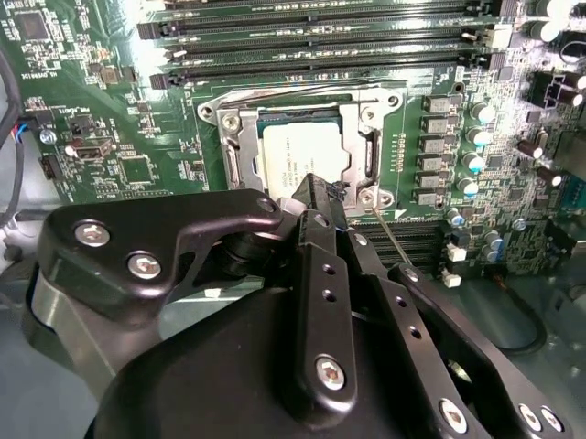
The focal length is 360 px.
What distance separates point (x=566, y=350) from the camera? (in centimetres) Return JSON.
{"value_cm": 18.6}
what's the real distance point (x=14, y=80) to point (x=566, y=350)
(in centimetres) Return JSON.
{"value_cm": 30.5}
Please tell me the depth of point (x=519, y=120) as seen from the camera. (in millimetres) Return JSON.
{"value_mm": 186}
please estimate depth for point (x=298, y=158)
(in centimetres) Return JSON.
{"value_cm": 18.9}
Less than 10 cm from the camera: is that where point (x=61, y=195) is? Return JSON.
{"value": false}
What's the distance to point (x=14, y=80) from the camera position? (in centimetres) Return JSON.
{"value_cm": 17.0}
